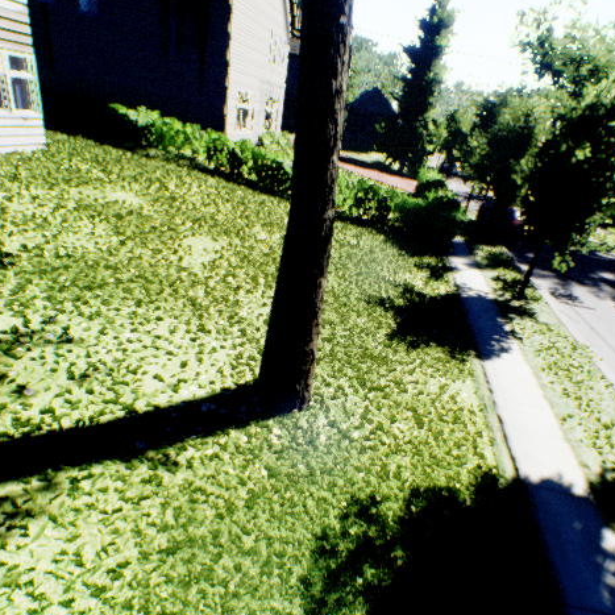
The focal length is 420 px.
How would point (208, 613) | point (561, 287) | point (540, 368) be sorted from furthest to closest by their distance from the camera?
point (561, 287) > point (540, 368) > point (208, 613)

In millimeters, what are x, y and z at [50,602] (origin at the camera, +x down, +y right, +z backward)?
(2333, -2005, -3361)

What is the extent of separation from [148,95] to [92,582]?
23022mm

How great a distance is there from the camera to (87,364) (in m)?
5.93

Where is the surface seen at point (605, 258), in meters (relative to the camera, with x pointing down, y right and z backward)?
(-2.70, 16.69, -22.30)

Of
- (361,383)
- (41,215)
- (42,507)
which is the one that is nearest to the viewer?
(42,507)

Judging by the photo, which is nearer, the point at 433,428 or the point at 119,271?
the point at 433,428

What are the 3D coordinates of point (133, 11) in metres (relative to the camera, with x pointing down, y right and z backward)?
(-13.10, -7.59, -20.82)

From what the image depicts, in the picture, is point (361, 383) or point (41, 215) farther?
point (41, 215)

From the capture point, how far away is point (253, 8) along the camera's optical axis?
72.6 feet

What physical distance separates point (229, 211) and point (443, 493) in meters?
10.9

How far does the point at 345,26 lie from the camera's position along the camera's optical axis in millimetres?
4464

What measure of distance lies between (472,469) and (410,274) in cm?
859

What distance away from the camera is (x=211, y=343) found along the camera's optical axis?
23.7 ft

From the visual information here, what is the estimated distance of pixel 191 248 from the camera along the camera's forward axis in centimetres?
1052

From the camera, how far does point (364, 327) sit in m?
9.31

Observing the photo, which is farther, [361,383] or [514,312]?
[514,312]

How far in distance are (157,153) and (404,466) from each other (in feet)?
56.5

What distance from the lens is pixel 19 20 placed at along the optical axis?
507 inches

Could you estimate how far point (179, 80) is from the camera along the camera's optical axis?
2149 centimetres

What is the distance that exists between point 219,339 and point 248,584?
4187mm

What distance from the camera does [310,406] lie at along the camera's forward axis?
636 centimetres

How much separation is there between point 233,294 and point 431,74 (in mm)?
35983
